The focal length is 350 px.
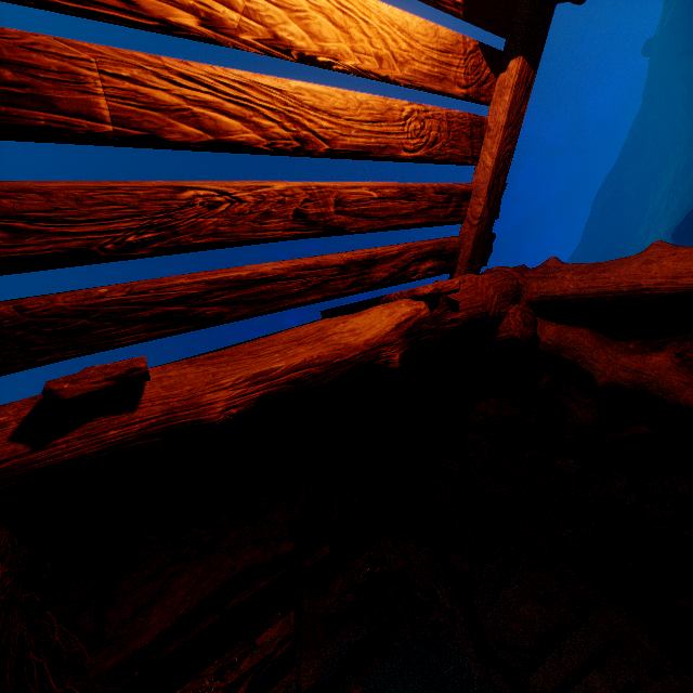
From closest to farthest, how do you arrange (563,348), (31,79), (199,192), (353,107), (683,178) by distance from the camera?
(31,79), (199,192), (353,107), (563,348), (683,178)

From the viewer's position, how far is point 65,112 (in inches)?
51.0

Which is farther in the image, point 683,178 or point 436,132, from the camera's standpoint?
point 683,178

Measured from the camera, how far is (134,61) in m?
1.35

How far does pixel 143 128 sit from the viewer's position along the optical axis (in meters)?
1.45

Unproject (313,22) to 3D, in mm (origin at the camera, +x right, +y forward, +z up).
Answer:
(-159, 1670, 1563)

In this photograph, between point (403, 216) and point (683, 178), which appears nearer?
point (403, 216)

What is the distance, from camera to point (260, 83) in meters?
1.64

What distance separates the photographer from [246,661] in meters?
3.94

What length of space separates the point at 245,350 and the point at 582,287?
2.70m

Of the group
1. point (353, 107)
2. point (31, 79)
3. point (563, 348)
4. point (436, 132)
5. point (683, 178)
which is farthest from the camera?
point (683, 178)

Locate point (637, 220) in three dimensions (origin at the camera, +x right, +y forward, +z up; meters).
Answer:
(66.55, 79.31, 28.87)

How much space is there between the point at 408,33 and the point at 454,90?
0.55m

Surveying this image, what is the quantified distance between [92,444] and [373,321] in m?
1.60

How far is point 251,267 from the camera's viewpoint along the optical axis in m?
2.04

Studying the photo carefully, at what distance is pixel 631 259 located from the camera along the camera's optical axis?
8.62 ft

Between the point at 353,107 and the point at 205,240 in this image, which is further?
the point at 353,107

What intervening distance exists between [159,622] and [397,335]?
2.80 m

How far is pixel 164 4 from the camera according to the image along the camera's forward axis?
1.33 meters

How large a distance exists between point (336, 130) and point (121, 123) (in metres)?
1.08

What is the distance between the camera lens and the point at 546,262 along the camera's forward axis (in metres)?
3.18

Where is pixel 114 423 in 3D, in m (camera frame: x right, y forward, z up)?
(-0.95, 1.41, -0.32)

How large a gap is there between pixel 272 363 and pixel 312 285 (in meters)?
0.73
